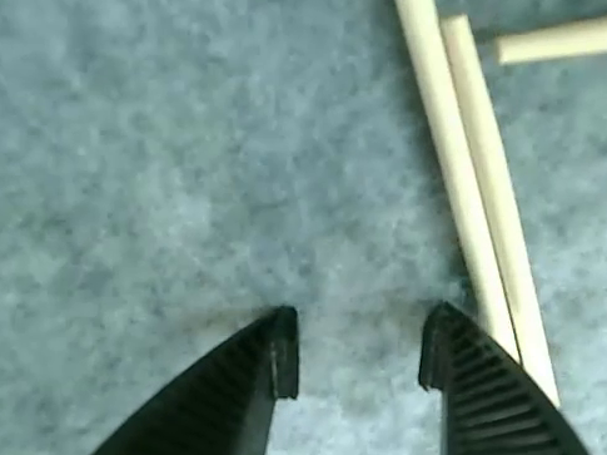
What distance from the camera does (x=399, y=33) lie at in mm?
97

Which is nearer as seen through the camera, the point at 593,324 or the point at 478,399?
the point at 478,399

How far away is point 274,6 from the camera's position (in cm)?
9.5

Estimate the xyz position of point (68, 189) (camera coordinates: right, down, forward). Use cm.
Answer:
(-4.5, -0.7, 11.1)

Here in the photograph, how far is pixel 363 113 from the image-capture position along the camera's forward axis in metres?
0.10

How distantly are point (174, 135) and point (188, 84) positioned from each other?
0.01 metres

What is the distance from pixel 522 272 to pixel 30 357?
0.11 metres

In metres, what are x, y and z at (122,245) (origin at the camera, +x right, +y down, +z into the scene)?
(-0.036, 0.003, 0.117)

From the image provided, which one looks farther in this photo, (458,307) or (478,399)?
(458,307)

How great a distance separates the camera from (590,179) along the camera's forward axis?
0.354 feet

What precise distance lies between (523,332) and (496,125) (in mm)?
47

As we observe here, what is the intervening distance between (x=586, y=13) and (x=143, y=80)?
0.08m

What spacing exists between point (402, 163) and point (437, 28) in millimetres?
25

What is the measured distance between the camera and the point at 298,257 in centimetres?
11.6

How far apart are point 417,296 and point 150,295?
0.06 metres

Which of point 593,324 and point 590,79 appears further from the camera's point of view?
point 593,324

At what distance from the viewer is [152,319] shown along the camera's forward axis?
124mm

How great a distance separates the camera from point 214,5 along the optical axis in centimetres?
9.6

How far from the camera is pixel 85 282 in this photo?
0.12 meters

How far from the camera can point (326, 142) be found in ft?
0.34

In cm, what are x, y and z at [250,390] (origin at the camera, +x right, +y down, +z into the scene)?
(-0.9, 2.9, 10.1)
